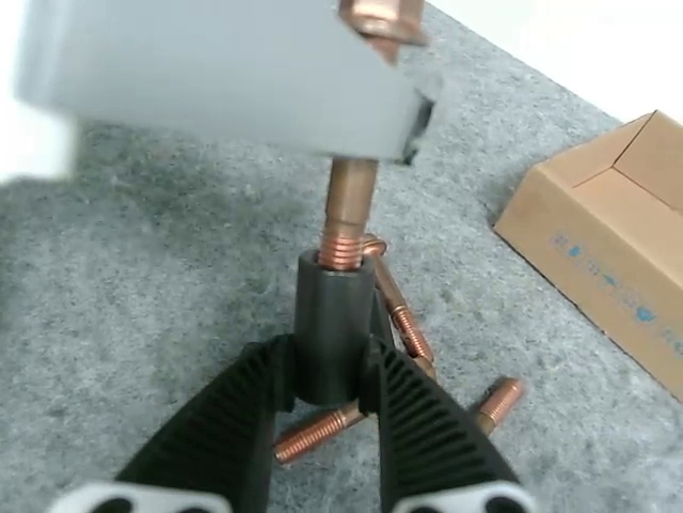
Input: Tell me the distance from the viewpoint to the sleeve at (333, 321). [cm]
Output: Approx. 10.3cm.
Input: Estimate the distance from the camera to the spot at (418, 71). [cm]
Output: Approx. 41.2cm.
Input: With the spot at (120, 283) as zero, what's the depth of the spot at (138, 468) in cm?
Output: Approx. -14.7cm.
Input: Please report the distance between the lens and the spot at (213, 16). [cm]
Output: Approx. 4.5cm.
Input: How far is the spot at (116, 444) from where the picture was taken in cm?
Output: Approx. 17.7cm.
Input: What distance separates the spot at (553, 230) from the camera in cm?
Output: Approx. 25.6cm.
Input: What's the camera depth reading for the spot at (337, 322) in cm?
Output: Approx. 10.3cm.
